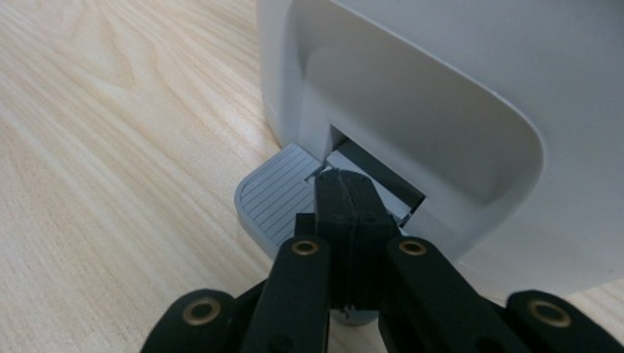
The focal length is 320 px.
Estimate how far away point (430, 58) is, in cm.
6.2
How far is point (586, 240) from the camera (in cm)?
6.8
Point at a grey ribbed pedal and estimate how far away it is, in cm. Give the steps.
Position in the image: (274, 196)
Edges: (247, 231), (311, 157)
Size in pixels = √((311 − 247)² + (231 − 157)²) = 98 px
True size ≈ 3.7 cm
Depth = focal length × true size / size in pixels = 320 × 3.7 / 98 = 12.1 cm
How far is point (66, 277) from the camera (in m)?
0.101
